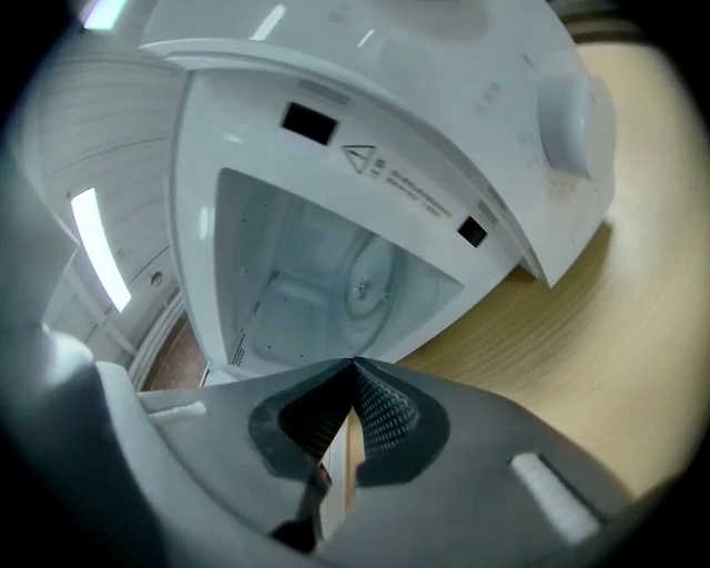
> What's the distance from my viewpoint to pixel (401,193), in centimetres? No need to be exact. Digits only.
7
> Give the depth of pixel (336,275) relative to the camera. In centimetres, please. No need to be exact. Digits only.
45
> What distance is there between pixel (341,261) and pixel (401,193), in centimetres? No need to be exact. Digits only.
36
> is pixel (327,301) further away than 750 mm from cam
nope
